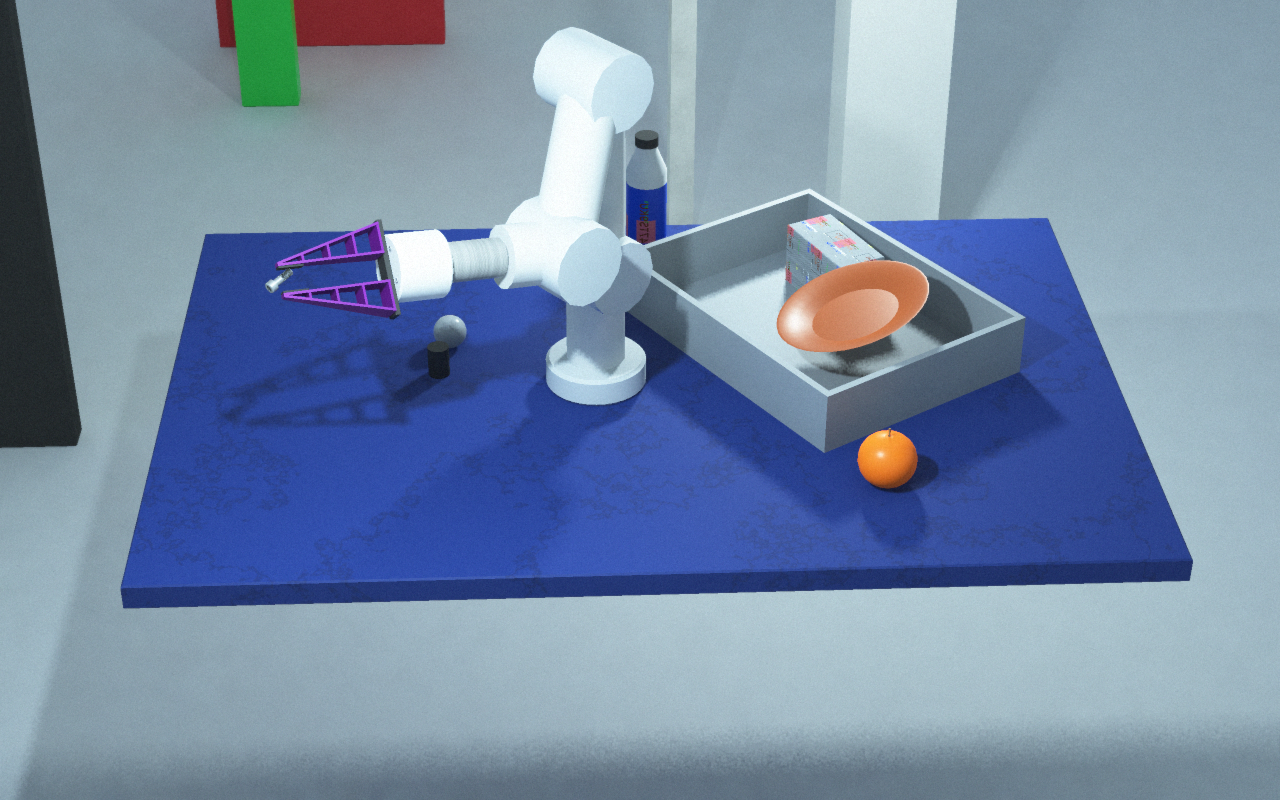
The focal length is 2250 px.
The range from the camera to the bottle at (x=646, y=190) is 2.9 metres.
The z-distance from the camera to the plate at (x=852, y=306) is 2.7 metres.
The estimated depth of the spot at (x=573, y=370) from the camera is 2.6 metres.
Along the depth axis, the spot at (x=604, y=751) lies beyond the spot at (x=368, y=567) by 0.8 metres.
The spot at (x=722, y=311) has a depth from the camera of 2.8 metres.
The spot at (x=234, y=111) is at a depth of 4.8 metres.
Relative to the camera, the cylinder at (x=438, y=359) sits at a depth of 2.6 metres.
